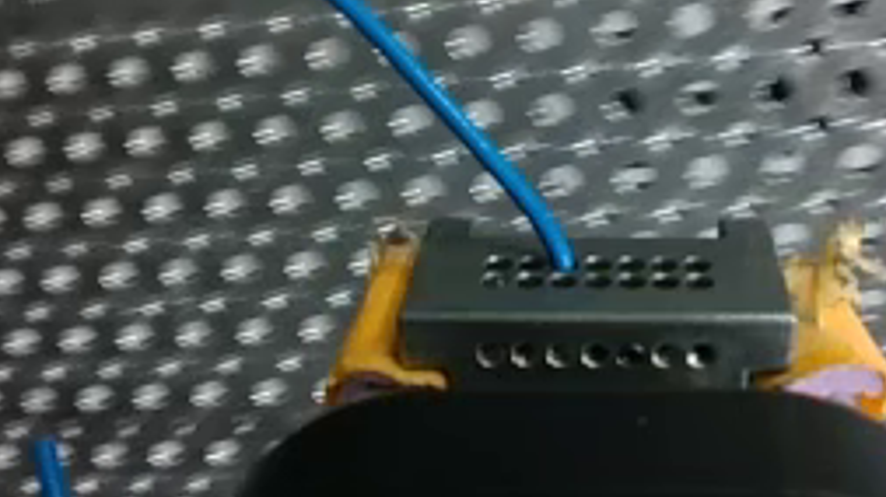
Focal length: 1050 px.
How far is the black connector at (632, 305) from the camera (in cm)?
11.7
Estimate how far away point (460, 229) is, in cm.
13.4
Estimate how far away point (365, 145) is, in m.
0.296
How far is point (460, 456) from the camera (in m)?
0.083
